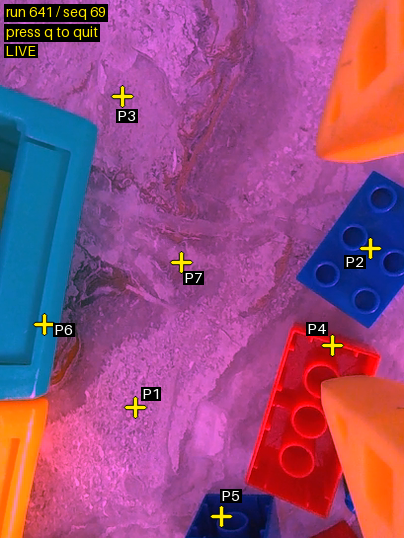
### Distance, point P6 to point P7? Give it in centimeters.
6.5 centimetres

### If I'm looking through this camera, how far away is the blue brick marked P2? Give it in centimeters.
13.6 centimetres

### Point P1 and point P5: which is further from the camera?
point P1

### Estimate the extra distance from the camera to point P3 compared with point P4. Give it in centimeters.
3.5 centimetres

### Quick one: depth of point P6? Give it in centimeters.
15.9 centimetres

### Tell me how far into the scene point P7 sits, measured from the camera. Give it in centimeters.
17.8 centimetres

